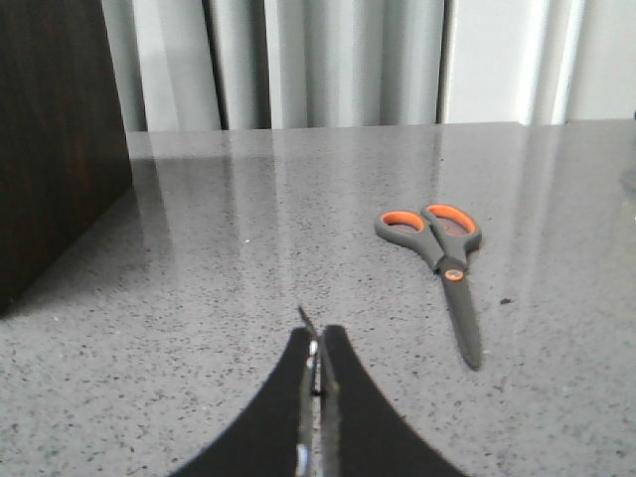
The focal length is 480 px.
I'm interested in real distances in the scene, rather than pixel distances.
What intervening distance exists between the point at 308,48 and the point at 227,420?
0.58m

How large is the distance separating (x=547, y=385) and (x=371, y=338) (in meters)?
0.09

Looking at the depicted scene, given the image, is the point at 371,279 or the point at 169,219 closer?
the point at 371,279

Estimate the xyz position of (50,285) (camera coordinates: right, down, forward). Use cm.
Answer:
(-17.5, 3.7, 31.6)

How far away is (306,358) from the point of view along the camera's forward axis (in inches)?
3.83

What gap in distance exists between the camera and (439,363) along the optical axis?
0.24 meters

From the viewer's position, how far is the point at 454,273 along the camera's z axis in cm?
30.3

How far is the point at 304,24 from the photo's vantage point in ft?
2.18

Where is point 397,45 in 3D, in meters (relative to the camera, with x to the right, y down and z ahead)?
(0.107, -0.258, 0.689)

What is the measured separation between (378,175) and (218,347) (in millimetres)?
307

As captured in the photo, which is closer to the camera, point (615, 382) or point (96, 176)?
point (615, 382)

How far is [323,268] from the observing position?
332 millimetres

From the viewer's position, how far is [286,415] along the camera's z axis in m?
0.08

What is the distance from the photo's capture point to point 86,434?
8.11 inches

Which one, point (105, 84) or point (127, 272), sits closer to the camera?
point (127, 272)

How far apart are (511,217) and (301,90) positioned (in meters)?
0.40

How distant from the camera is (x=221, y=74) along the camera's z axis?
0.69 m

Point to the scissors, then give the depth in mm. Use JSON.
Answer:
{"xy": [446, 266], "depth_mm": 316}
